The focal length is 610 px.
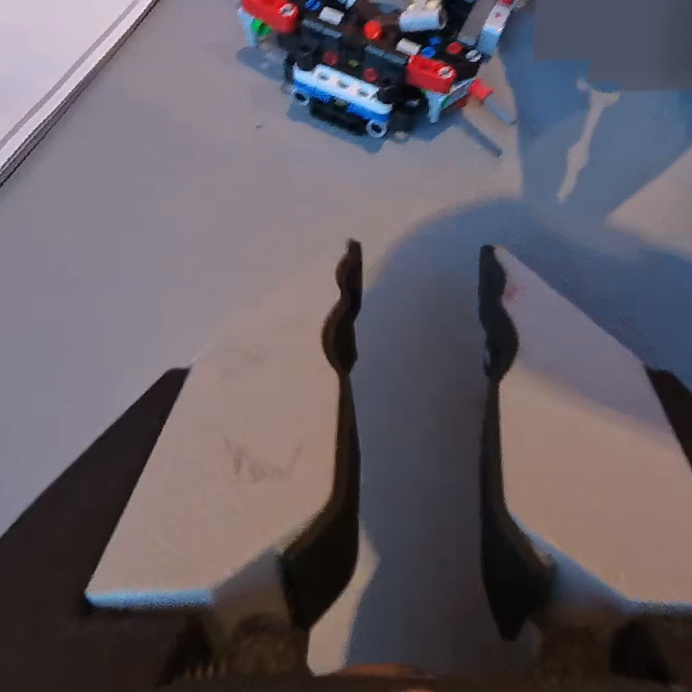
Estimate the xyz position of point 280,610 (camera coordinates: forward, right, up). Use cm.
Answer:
(7.2, -0.7, -3.0)

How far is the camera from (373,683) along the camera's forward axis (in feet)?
0.18

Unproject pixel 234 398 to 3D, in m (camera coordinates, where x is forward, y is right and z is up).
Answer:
(0.092, -0.015, -0.007)

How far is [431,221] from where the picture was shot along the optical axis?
0.23 meters

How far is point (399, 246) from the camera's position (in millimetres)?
222

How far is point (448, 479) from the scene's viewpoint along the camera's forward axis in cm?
19.0

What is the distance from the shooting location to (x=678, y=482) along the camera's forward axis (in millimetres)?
72

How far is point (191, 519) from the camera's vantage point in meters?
0.08

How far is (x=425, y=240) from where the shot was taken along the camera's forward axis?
224 mm

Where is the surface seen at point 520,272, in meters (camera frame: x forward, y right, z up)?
(0.114, 0.035, 0.015)

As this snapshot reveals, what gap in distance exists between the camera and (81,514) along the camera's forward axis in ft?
0.26

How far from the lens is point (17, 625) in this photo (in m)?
0.07
